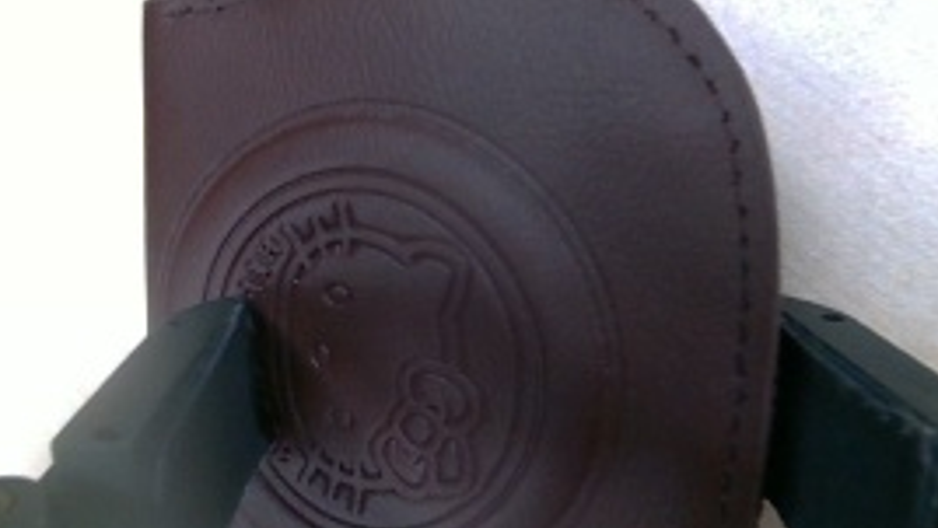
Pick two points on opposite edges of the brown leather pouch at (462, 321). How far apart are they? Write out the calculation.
Real size ≈ 6.1 cm
Endpoints: (268, 324), (775, 317)
Size in the image = √((775 - 268)² + (324 - 317)²) = 507 px
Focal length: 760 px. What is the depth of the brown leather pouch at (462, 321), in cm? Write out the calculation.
Depth = focal length × real size / size in the image = 760 × 6.1 / 507 = 9.1 cm
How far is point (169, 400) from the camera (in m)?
0.072
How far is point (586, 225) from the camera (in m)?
0.084
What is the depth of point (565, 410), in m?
0.088
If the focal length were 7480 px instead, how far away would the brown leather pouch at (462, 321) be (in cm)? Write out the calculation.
Depth = focal length × real size / size in the image = 7480 × 6.1 / 507 = 90.0 cm
